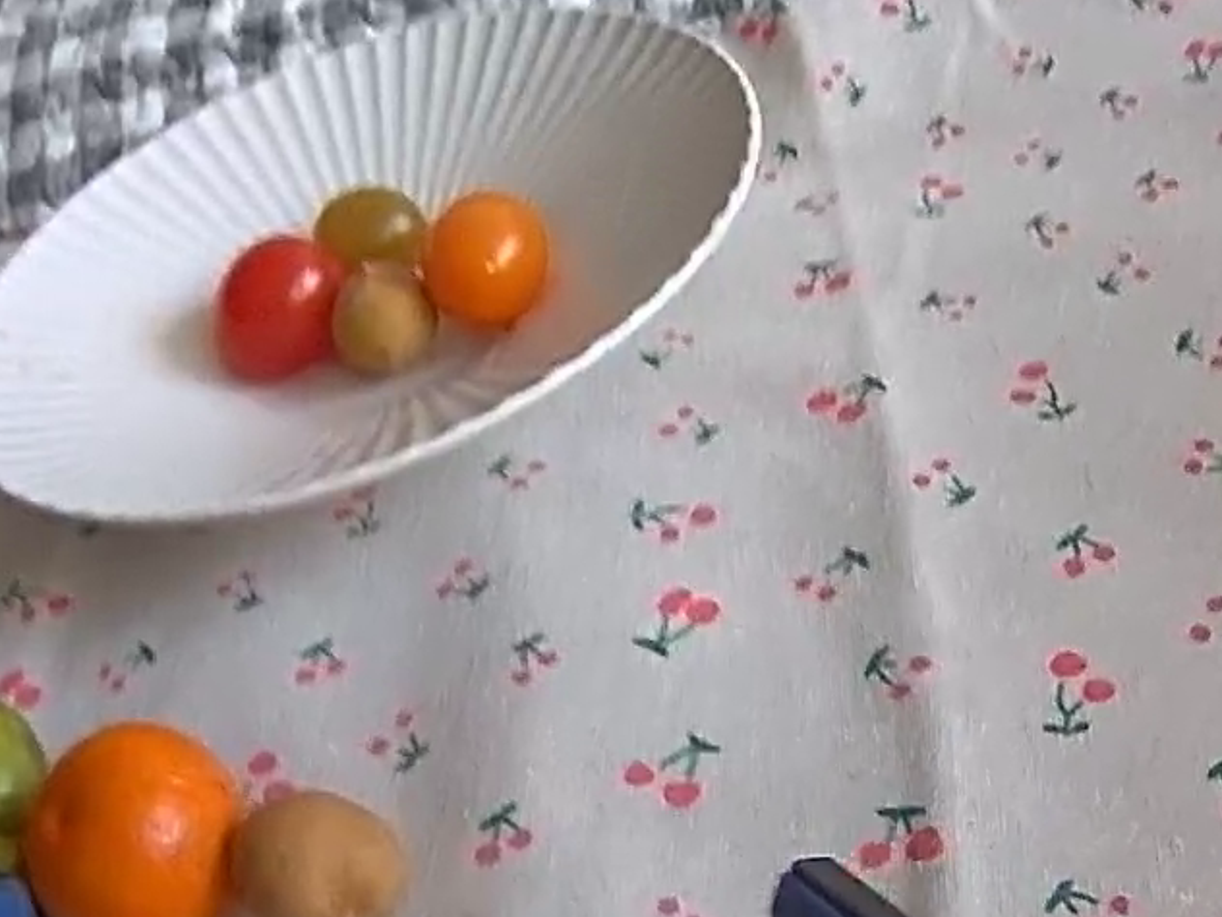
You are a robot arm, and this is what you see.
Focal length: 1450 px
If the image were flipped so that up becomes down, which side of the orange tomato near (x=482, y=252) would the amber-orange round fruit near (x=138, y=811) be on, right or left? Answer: Left.
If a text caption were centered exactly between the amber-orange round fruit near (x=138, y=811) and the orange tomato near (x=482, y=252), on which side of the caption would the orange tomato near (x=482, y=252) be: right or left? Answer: Right.
